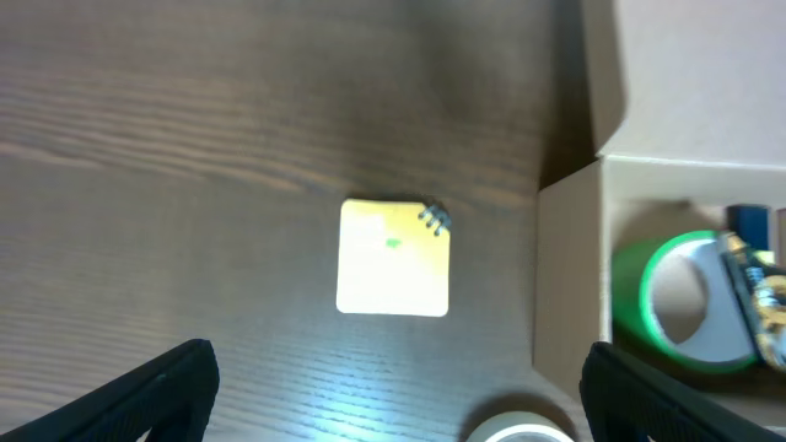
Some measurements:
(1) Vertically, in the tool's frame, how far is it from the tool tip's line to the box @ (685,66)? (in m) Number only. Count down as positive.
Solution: -0.053
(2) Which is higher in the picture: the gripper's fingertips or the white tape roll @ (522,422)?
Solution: The gripper's fingertips
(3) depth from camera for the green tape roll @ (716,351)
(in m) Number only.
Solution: 0.259
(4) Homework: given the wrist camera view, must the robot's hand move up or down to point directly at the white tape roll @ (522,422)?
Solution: down
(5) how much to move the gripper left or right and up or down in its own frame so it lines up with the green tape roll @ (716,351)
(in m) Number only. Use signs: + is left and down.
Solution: [-0.211, 0.118]
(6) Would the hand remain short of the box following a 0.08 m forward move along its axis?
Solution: Yes
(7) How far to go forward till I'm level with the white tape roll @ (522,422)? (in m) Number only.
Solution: 0.112
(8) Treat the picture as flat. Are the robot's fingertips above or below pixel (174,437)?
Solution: Above
